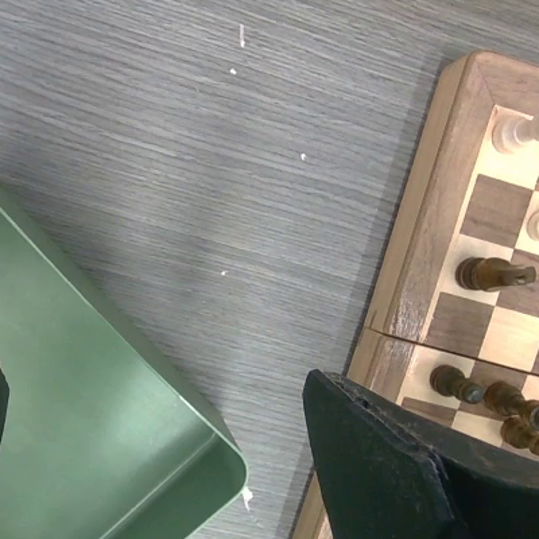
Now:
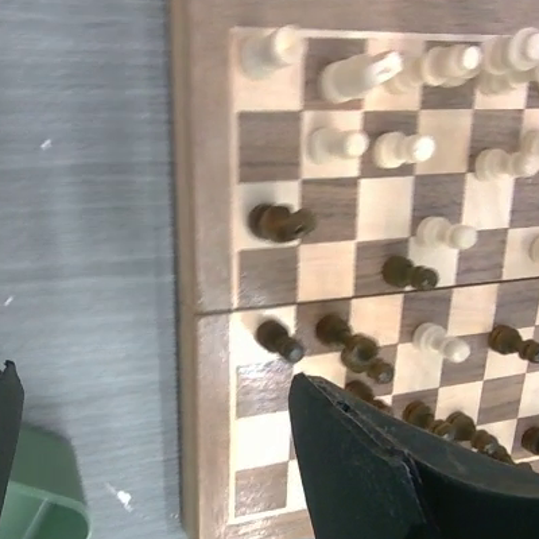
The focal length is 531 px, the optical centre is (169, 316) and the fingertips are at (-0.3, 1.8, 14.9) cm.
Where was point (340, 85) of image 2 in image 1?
out of view
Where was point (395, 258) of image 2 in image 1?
out of view
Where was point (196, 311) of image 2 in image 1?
[385, 332]
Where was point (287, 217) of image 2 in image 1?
[507, 266]
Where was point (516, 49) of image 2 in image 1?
out of view
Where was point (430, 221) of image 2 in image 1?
out of view
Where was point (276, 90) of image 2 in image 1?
[518, 166]
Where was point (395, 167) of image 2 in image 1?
out of view
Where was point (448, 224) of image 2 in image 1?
out of view
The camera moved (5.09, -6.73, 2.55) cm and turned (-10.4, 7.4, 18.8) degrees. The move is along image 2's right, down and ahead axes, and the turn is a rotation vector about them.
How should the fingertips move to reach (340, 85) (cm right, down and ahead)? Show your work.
In image 1: out of view, so can't triangulate
Estimated depth ≈ 21.8 cm
Right of the camera = (x − centre x) × depth ÷ focal length = (340 − 169) × 21.8 ÷ 531 = 7.0 cm
Down from the camera = (y − centre y) × depth ÷ focal length = (85 − 316) × 21.8 ÷ 531 = -9.5 cm
Offset = (right, down, depth) − fingertips = (7.0, -9.5, 21.8) − (-0.3, 1.8, 14.9) = (7.3, -11.3, 6.9) cm
If I closed now, would that point be between the fingertips? no
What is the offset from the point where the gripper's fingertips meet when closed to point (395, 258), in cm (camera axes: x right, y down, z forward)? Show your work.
In image 1: out of view, so can't triangulate
Estimated depth ≈ 26.1 cm
Right of the camera = (x − centre x) × depth ÷ focal length = (395 − 169) × 26.1 ÷ 531 = 11.1 cm
Down from the camera = (y − centre y) × depth ÷ focal length = (258 − 316) × 26.1 ÷ 531 = -2.9 cm
Offset = (right, down, depth) − fingertips = (11.1, -2.9, 26.1) − (-0.3, 1.8, 14.9) = (11.4, -4.7, 11.2) cm
If I closed now, would that point be between the fingertips? no
